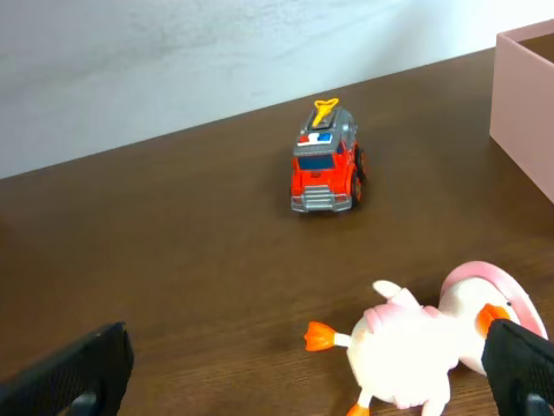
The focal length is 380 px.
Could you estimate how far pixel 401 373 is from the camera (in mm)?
182

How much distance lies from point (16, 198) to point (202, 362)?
0.489 metres

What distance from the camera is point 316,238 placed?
33.2 cm

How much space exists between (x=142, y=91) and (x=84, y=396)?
1.877 feet

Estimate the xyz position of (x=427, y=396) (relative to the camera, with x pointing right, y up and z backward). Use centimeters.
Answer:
(7.6, -9.6, -18.2)

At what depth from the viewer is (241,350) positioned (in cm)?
26.7

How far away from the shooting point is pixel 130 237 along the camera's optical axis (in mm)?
422

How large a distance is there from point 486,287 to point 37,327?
0.370 meters

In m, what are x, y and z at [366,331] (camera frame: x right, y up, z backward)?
(0.048, -0.066, -0.196)

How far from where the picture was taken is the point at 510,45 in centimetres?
29.2

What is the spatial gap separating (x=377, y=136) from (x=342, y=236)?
6.50 inches

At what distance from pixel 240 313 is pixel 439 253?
0.525 ft

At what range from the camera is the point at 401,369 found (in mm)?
182

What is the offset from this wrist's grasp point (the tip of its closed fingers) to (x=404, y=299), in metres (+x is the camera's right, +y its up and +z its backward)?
(0.063, -0.017, -0.107)

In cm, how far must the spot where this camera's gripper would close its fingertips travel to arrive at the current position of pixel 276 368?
16.9

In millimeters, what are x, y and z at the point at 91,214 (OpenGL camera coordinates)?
(-230, -8, -488)

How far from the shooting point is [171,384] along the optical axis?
264 mm

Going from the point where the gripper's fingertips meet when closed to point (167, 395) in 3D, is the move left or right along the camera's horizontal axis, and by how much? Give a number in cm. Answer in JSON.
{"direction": "left", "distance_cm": 8.0}

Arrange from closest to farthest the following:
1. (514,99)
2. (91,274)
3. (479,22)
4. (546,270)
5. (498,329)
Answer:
(498,329) < (546,270) < (514,99) < (91,274) < (479,22)

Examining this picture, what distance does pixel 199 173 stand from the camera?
0.491 meters

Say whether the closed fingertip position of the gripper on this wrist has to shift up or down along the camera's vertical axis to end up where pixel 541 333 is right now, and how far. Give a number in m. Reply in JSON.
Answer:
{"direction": "down", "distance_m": 0.027}

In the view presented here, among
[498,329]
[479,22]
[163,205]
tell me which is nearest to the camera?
[498,329]

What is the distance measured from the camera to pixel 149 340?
11.85 inches

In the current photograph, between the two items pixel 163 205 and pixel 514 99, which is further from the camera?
pixel 163 205

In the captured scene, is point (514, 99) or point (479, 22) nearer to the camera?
point (514, 99)

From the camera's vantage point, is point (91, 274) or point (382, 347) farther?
point (91, 274)

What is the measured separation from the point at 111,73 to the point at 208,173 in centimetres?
23.7
